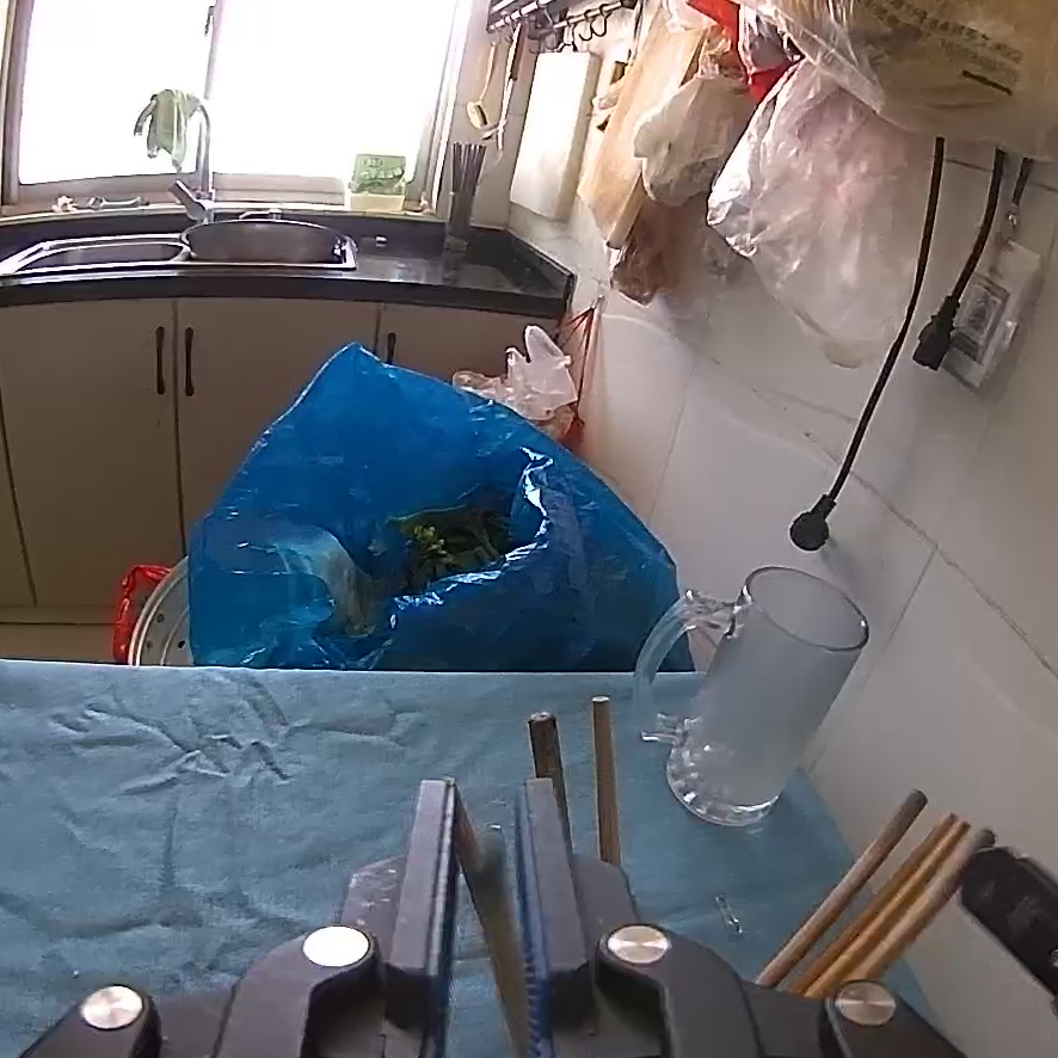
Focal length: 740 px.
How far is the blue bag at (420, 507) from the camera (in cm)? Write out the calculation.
Actual span ≈ 40.4 cm
Opposite edges: (215, 505), (629, 510)
Span in the image = √((629 − 215)² + (510 − 505)²) = 414 px
Depth = focal length × actual span ÷ span in the image = 740 × 40.4 ÷ 414 = 72.2 cm
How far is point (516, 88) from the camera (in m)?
1.32
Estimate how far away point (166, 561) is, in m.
1.45
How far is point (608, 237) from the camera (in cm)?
83.7
